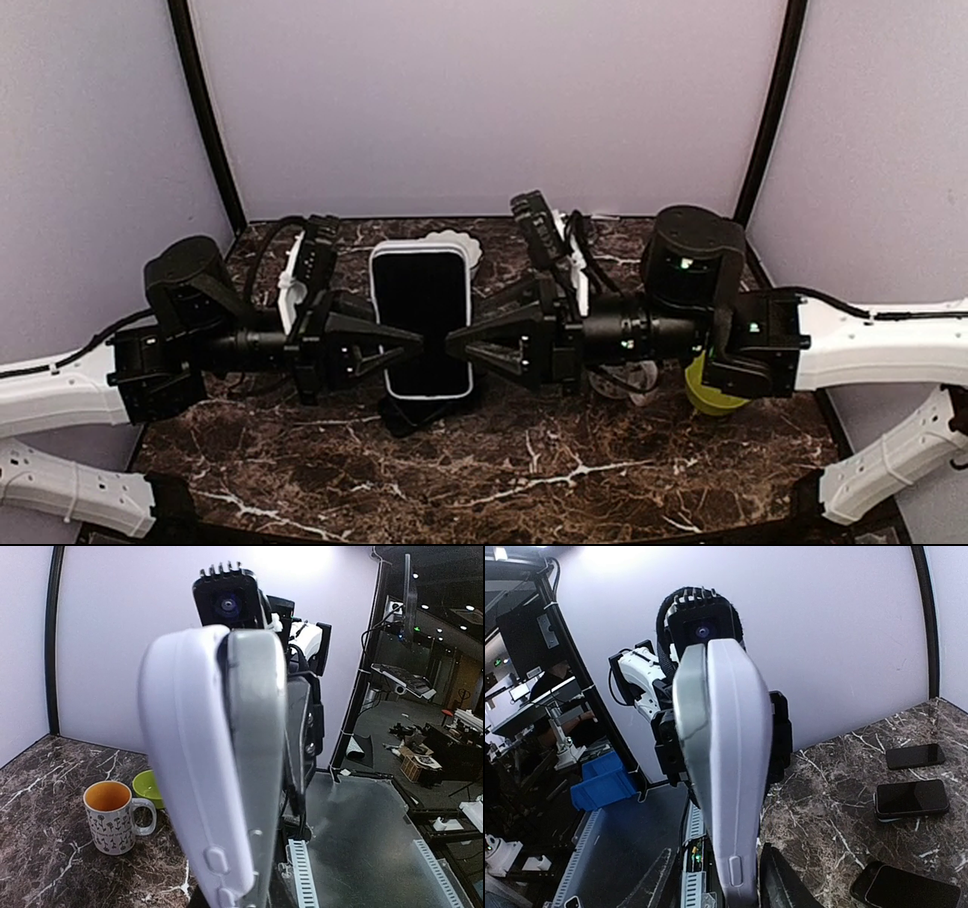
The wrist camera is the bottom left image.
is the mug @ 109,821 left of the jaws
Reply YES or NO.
YES.
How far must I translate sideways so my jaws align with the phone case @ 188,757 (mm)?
11 left
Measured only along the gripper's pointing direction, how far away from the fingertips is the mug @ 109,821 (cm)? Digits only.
21.3
